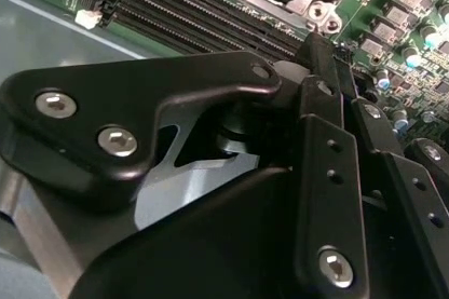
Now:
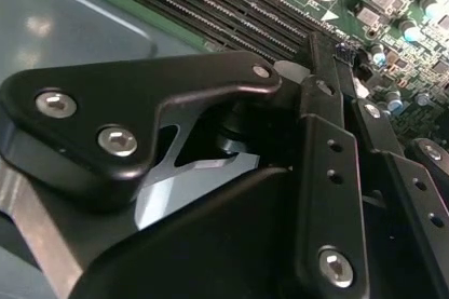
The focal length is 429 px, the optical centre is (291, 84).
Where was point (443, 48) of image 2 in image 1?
[444, 70]
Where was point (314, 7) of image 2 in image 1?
hidden
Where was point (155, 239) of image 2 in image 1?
on the gripper
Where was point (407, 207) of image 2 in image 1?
on the gripper
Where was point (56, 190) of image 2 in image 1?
on the gripper
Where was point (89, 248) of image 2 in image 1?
on the gripper
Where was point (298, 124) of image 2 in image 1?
on the gripper
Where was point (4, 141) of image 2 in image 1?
on the gripper
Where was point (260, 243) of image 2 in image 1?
on the gripper
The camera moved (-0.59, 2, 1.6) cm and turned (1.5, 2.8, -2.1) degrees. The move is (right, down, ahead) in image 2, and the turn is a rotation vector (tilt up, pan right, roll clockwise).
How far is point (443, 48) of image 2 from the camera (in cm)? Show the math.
Same point in image 1: (444, 70)
Lens distortion: small
Without the rotation = (444, 70) rotated by (-1.5, -2.8, 2.1) degrees = (421, 87)
Shift in y = 87 - 48 = 39 px
Pixels from centre = 87 - 84 = 3 px
Depth = (focal length * move down - pixels from centre * move ahead) / shift = (429 * 2 - 3 * 1.6) / 39 = (858 - 4.8) / 39 = 853.2 / 39 = 21.9 cm
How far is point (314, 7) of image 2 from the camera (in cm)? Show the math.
Same point in image 1: hidden, so can't triangulate
Depth ≈ 20.8 cm
